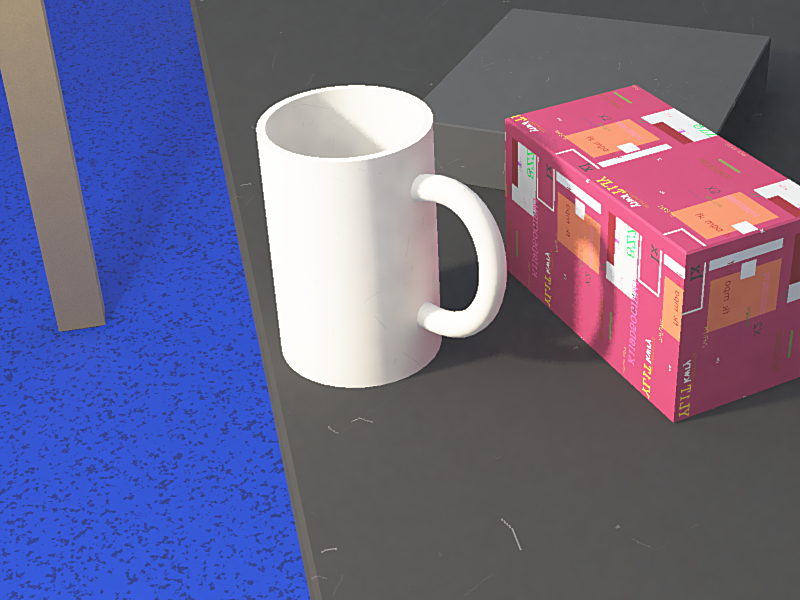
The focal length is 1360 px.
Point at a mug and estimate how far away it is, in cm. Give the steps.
Position in the image: (365, 235)
Edge pixels: (368, 86), (402, 378)
Apparent size = sqrt((402 - 368)**2 + (378 - 86)**2) = 294 px
Actual size ~ 11.5 cm
Depth = focal length * actual size / apparent size = 1360 * 11.5 / 294 = 53.2 cm
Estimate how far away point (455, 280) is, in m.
0.60
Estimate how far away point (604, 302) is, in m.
0.53
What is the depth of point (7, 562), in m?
1.62
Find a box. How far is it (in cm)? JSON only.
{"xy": [657, 246], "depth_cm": 48.1}
